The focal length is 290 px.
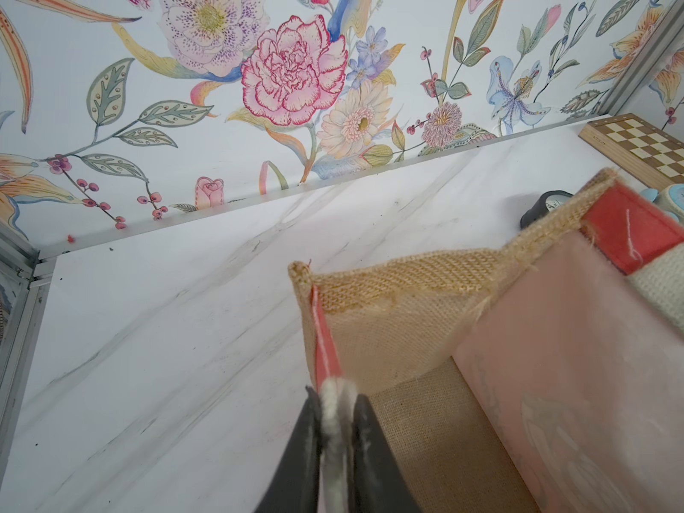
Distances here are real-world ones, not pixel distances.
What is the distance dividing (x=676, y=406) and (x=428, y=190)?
0.383 meters

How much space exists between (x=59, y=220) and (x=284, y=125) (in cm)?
34.3

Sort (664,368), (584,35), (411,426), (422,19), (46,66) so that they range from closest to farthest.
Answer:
1. (664,368)
2. (411,426)
3. (46,66)
4. (422,19)
5. (584,35)

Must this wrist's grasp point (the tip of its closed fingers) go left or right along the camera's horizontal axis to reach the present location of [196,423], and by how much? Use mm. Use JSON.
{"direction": "left", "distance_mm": 145}

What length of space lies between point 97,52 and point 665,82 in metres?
0.992

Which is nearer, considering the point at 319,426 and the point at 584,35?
the point at 319,426

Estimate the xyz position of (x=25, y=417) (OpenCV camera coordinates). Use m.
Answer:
(-0.317, 0.150, 0.287)

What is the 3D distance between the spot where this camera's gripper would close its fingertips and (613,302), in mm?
173

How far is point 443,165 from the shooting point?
530mm

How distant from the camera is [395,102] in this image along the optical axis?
477 mm

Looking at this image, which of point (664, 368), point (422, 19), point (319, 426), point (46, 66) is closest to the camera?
point (319, 426)

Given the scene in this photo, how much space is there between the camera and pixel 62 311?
350 mm

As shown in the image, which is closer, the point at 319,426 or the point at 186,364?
the point at 319,426

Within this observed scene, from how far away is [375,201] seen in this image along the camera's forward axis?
471 mm

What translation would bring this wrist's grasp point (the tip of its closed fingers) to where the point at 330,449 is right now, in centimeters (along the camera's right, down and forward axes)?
(-0.2, 0.2, -1.4)

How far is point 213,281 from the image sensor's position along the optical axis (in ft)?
1.249

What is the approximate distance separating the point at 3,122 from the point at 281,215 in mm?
322

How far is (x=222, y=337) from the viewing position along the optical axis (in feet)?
1.114

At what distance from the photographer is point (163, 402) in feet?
0.980

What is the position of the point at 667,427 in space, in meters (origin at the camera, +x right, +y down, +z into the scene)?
(0.174, 0.086, 0.158)

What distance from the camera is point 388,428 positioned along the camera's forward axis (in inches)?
10.46

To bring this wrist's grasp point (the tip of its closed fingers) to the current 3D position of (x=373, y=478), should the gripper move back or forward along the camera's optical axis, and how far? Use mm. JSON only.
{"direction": "back", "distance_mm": 32}

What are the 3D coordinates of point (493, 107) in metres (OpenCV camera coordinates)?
(0.304, -0.279, 0.573)

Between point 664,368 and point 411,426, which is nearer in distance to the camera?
point 664,368

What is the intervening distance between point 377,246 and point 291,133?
0.210 m

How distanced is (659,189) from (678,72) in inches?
11.28

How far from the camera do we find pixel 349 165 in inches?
20.62
